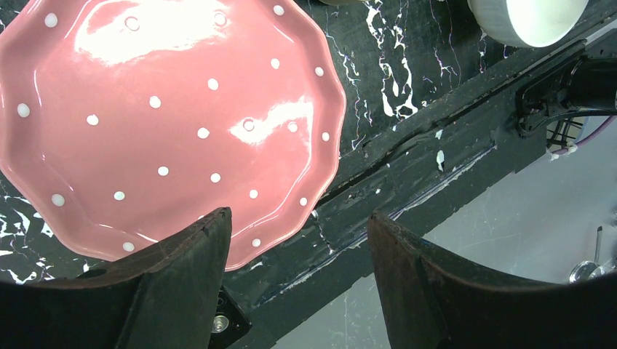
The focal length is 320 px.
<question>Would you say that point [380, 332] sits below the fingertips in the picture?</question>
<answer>Yes.</answer>
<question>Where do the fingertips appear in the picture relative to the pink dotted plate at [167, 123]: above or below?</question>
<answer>Below.</answer>
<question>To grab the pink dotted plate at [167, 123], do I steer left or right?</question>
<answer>Left.</answer>
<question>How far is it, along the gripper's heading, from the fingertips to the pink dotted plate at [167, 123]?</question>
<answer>About 6.5 cm.</answer>
